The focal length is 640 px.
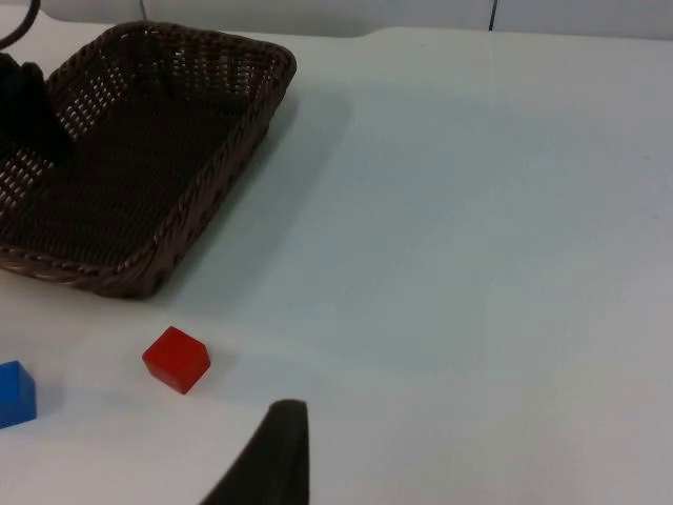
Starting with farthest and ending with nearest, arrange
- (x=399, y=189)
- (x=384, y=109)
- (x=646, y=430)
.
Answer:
(x=384, y=109), (x=399, y=189), (x=646, y=430)

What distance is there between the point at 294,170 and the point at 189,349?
216 millimetres

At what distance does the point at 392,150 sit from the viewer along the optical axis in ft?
1.930

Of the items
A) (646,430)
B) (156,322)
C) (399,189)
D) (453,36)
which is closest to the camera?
(646,430)

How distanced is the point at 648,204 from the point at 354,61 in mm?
325

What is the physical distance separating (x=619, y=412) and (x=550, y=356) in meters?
0.055

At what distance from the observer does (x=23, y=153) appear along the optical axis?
52.6 cm

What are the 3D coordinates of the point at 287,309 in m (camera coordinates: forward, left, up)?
(0.472, 0.035, -0.029)

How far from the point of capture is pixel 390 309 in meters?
0.471

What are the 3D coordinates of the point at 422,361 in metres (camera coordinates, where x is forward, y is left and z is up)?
(0.441, -0.060, -0.062)

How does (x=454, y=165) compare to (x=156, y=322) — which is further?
(x=454, y=165)

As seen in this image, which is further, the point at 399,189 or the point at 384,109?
the point at 384,109

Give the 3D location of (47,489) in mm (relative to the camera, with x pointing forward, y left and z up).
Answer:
(387, 172, -131)

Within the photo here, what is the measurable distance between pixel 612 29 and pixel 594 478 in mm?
520

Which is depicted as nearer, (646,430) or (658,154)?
(646,430)

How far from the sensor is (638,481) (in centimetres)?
38.4

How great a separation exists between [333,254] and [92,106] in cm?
27.0

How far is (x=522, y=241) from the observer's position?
0.513 meters

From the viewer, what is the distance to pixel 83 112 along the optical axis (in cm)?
57.8

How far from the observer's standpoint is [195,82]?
614 mm

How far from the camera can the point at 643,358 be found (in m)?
0.441

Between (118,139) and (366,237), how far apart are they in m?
0.253

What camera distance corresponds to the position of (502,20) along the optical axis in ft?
2.318
